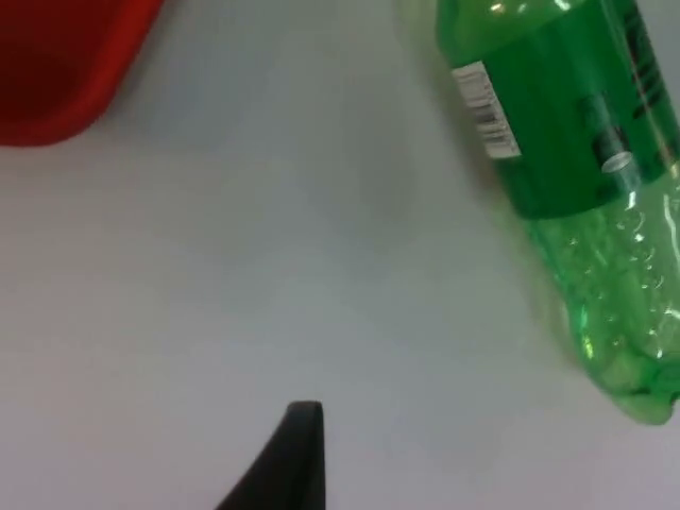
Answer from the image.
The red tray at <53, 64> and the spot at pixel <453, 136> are 13.7cm apart.
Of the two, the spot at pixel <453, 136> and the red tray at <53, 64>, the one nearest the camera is the red tray at <53, 64>.
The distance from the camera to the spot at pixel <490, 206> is 25.5cm.
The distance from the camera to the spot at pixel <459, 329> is 25.8cm.
